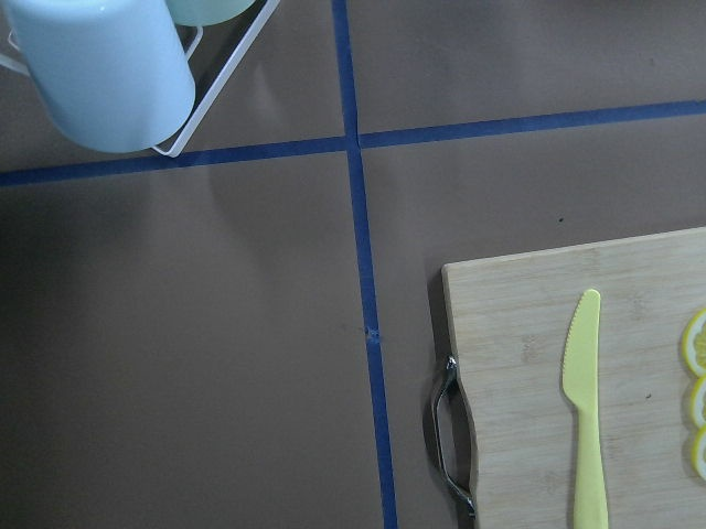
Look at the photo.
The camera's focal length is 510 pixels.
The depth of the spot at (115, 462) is 36.1 cm.
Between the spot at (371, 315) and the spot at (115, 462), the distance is 20.8 cm.
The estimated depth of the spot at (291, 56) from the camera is 34.6 cm.
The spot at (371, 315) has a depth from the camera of 35.6 cm.
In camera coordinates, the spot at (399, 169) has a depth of 34.9 cm.
